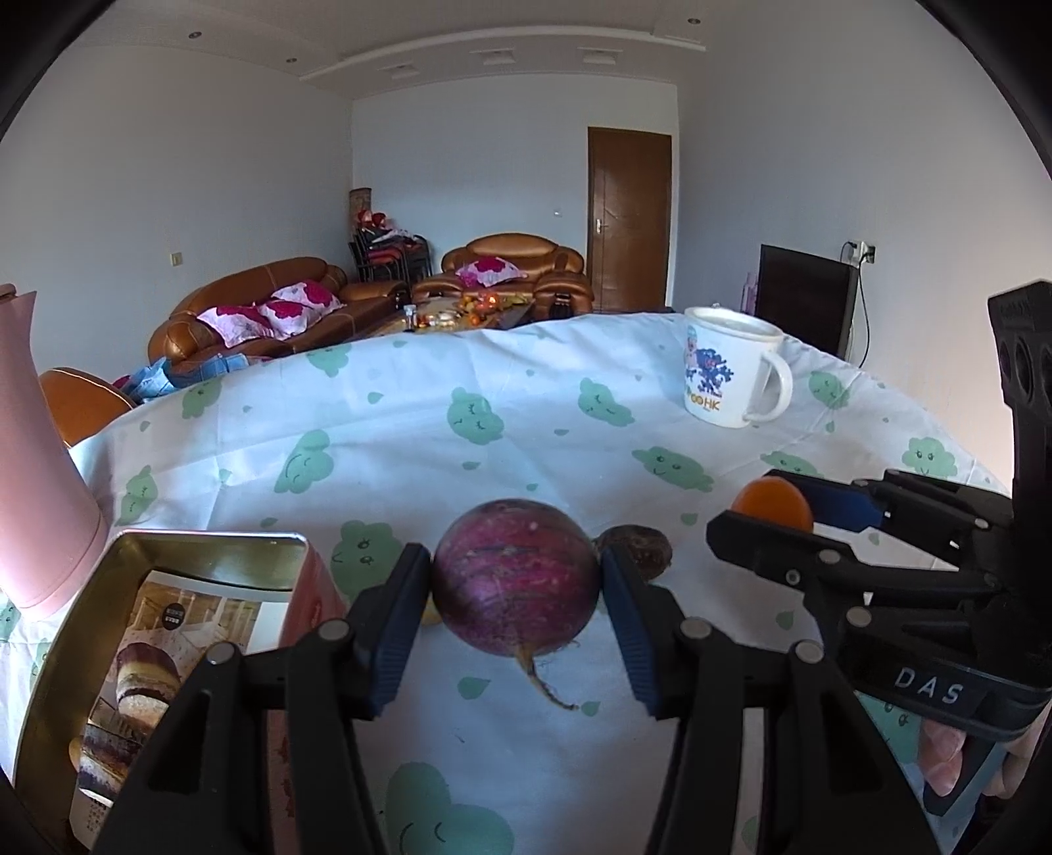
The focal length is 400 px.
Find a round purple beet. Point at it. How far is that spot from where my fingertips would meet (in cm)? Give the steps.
Where the fingertips would meet: at (514, 554), depth ≈ 13.1 cm
Round purple beet: at (517, 571), depth ≈ 10.1 cm
Ahead = object depth − fingertip depth = 10.1 − 13.1 = -3.0 cm
Right of the fingertips ≈ 0.1 cm
Down from the fingertips ≈ -0.4 cm
Distance = √(ahead² + right² + down²) = √((-3.0)² + 0.1² + (-0.4)²) = 3.0 cm
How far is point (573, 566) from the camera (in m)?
0.105
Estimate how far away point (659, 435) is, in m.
0.329
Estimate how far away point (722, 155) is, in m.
2.227
